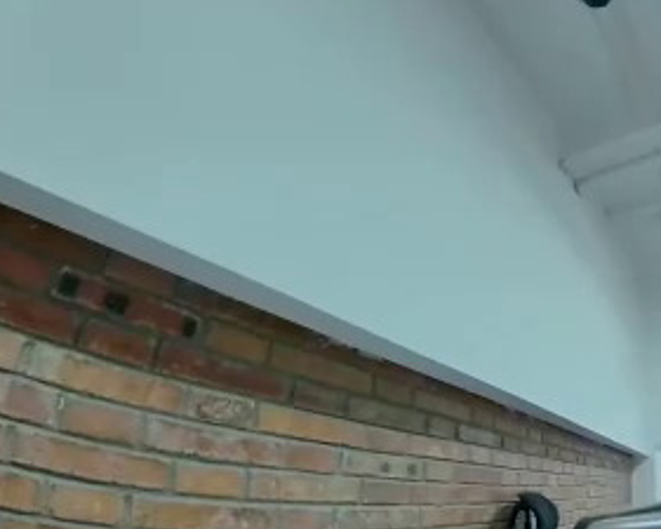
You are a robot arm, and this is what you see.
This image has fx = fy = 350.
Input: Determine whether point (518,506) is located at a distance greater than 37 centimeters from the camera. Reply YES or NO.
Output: YES.
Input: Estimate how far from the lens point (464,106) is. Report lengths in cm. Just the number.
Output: 112.4
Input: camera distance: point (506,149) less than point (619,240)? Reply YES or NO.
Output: YES.
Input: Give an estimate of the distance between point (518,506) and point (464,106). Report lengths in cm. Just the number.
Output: 130.8
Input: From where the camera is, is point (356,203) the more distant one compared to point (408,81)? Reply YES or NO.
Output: NO.
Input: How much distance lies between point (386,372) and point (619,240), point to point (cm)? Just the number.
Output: 267.3
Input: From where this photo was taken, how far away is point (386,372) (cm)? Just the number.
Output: 78.9
